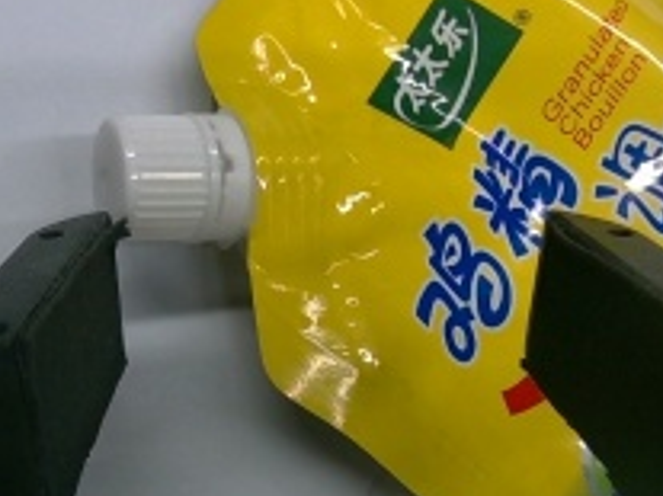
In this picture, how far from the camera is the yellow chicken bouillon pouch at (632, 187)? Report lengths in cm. 14.2
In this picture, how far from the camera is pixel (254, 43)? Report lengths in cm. 13.3
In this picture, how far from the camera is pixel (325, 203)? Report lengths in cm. 12.2
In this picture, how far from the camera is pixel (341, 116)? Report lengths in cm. 13.2
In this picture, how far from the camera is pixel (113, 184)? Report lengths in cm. 10.7
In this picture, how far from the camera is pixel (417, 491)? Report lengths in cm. 11.6
